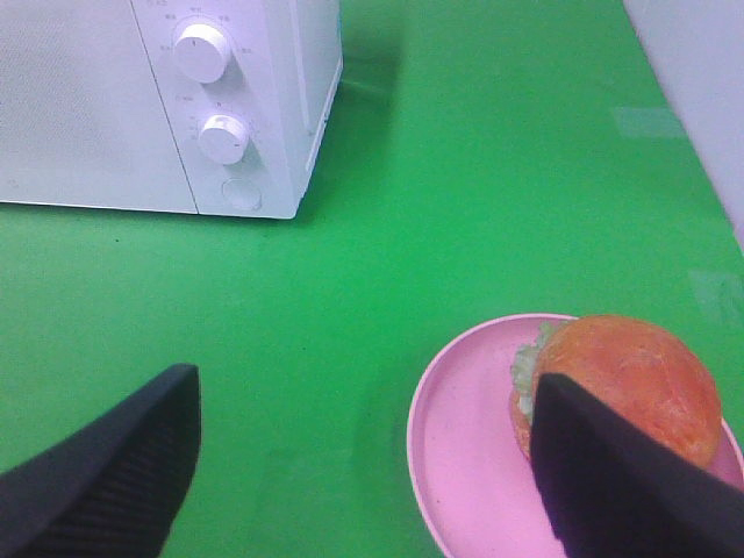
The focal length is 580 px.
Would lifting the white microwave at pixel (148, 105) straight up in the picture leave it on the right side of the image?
no
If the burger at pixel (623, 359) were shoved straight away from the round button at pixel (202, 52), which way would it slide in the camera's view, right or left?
right
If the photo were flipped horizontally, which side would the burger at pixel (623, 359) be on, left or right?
left
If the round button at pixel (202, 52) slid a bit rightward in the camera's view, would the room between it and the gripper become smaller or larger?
smaller
